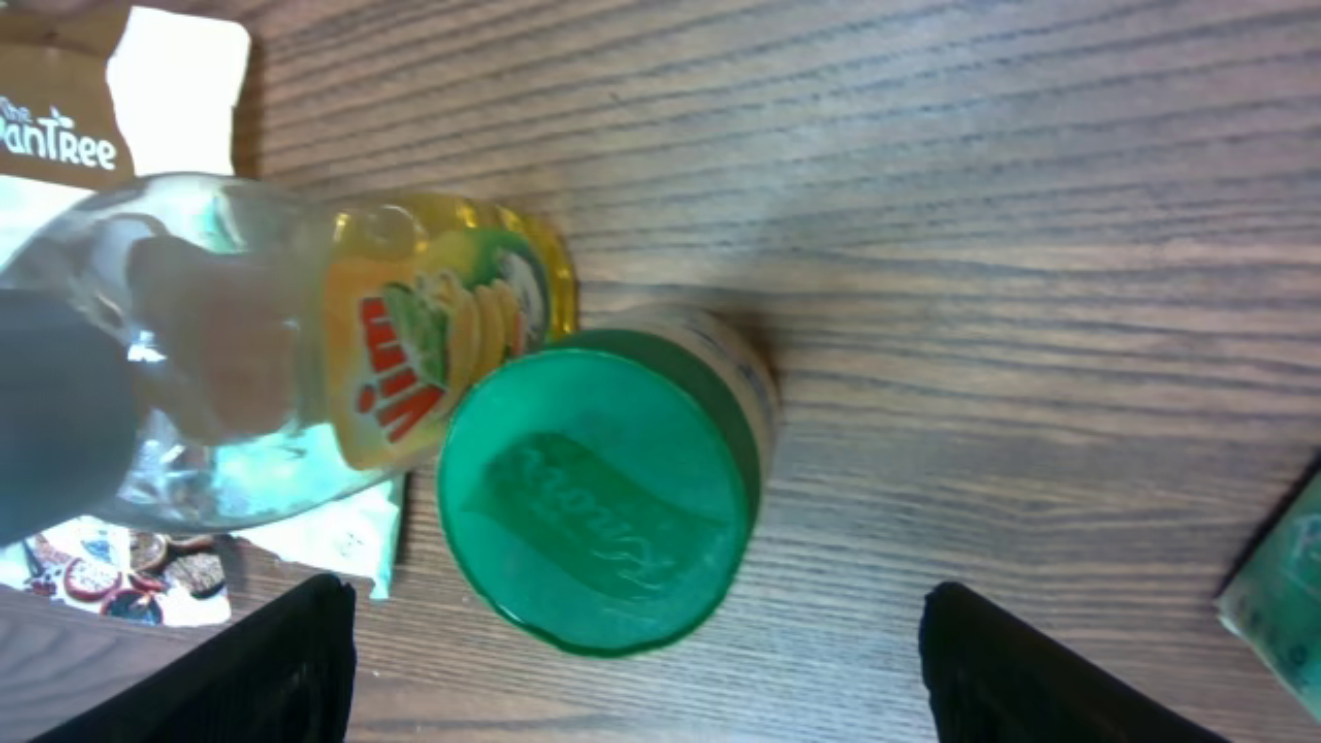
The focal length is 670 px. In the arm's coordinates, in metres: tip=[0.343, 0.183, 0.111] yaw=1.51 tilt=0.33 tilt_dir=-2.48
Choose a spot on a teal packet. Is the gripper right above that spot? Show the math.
Teal packet: at (1268, 601)
Spot straight below the gripper: (695, 516)
Offset right in the image ≈ 0.135 m
Offset up in the image ≈ -0.035 m
Image right, in the arm's axes = (cos(yaw), sin(yaw)) = (cos(1.51), sin(1.51)) = (0.061, 0.998)
Image up, in the arm's axes = (-sin(yaw), cos(yaw)) = (-0.998, 0.061)
Move = offset right * image right + offset up * image up = 0.135 * (0.061, 0.998) + (-0.035) * (-0.998, 0.061) = (0.043, 0.133) m
Target = tip + move = (0.343, 0.183) + (0.043, 0.133) = (0.386, 0.316) m
Distance to move = sqrt(0.043^2 + 0.133^2) = 0.140 m
Lined up (within 0.02 m)? 0.140 >= 0.02, so no
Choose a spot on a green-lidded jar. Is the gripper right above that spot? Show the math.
Green-lidded jar: at (611, 440)
Spot straight below the gripper: (695, 516)
Offset right in the image ≈ -0.016 m
Offset up in the image ≈ 0.014 m
Image right, in the arm's axes = (cos(yaw), sin(yaw)) = (cos(1.51), sin(1.51)) = (0.061, 0.998)
Image up, in the arm's axes = (-sin(yaw), cos(yaw)) = (-0.998, 0.061)
Move = offset right * image right + offset up * image up = -0.016 * (0.061, 0.998) + 0.014 * (-0.998, 0.061) = (-0.015, -0.015) m
Target = tip + move = (0.343, 0.183) + (-0.015, -0.015) = (0.328, 0.168) m
Distance to move = sqrt((-0.015)^2 + (-0.015)^2) = 0.021 m
Lined up (within 0.02 m)? 0.021 >= 0.02, so no
